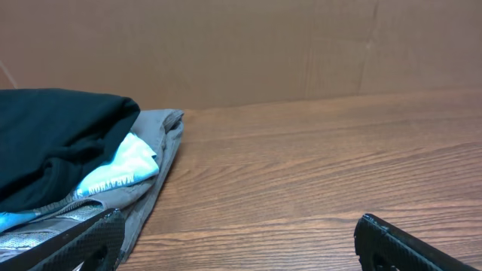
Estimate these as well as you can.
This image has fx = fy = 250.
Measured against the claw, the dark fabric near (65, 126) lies left.
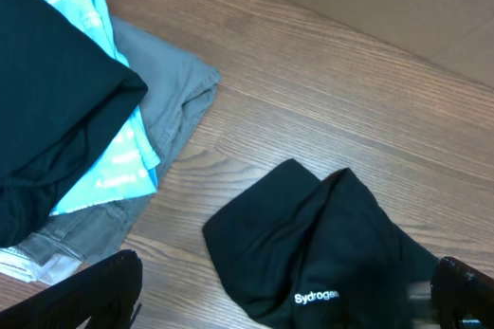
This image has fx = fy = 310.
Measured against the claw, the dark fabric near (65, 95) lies left.
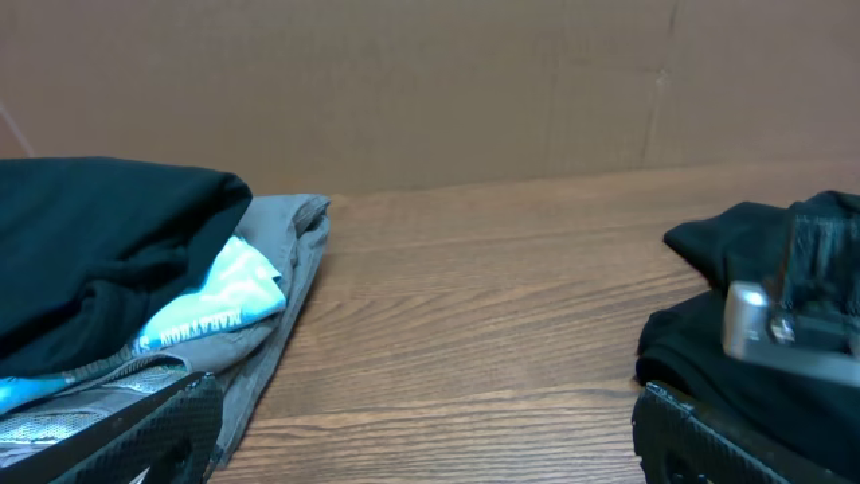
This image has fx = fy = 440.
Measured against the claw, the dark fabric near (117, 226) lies left.
